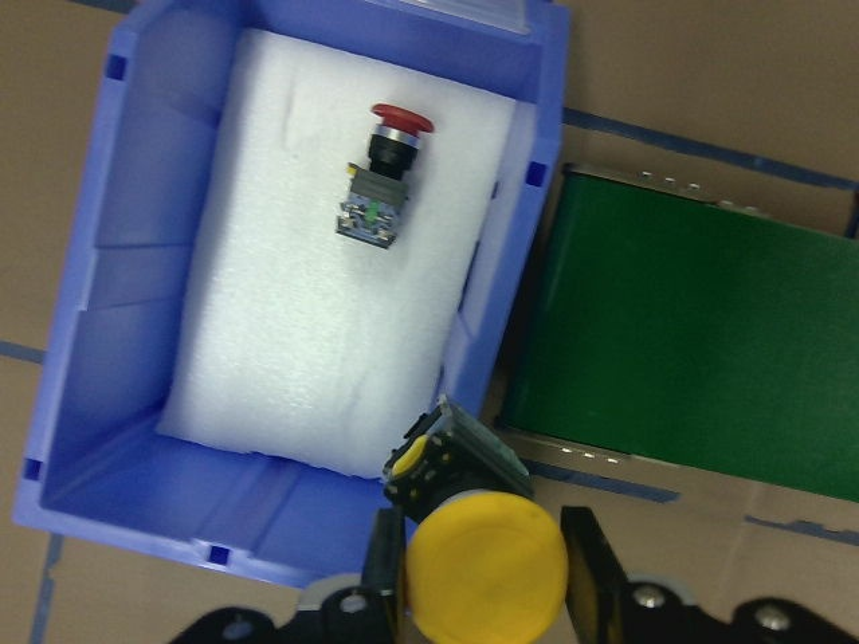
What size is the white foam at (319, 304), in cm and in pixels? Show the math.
Real span ≈ 25.1 cm
Opposite edges: (282, 455), (380, 62)
Span in the image = √((380 - 282)² + (455 - 62)²) = 405 px
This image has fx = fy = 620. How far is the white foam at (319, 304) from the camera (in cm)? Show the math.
Distance = focal length × real span / span in the image = 620 × 25.1 / 405 = 38.4 cm
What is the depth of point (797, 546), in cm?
47.1
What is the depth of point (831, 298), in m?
0.373
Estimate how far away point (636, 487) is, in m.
0.454
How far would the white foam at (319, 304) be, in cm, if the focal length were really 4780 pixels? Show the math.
Distance = focal length × real span / span in the image = 4780 × 25.1 / 405 = 296.2 cm
